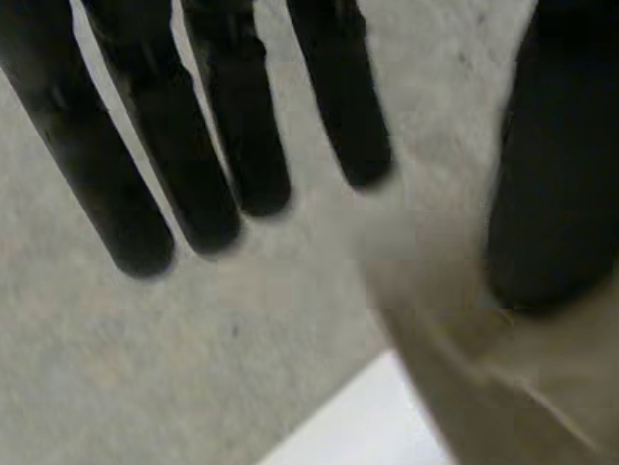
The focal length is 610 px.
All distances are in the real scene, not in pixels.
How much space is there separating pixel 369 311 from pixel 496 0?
11.77 inches

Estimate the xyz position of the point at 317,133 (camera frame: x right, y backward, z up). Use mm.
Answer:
(7, -532, 84)

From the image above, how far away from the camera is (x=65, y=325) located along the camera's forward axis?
49.9 cm

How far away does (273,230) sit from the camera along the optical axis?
1.718ft

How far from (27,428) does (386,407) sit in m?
0.303

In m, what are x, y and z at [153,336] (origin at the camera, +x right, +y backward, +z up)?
(-0.131, -0.508, -0.088)

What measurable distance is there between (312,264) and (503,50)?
0.259 m

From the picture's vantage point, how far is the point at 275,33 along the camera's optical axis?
0.530m

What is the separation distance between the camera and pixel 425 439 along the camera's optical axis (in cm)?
32.9

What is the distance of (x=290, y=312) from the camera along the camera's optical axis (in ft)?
1.715

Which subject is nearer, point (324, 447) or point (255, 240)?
point (324, 447)

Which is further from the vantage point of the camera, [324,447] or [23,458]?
[23,458]

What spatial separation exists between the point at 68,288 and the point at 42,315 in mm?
31

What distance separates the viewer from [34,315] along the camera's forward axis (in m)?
0.496

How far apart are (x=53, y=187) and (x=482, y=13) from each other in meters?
0.400

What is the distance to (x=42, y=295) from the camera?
1.633 ft

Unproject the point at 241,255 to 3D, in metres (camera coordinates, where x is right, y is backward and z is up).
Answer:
(-0.058, -0.519, -0.020)

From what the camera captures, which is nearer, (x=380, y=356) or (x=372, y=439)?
(x=372, y=439)

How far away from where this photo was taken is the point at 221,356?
51.4 cm

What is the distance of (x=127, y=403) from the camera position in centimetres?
50.3

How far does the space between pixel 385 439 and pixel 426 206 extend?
0.783 feet
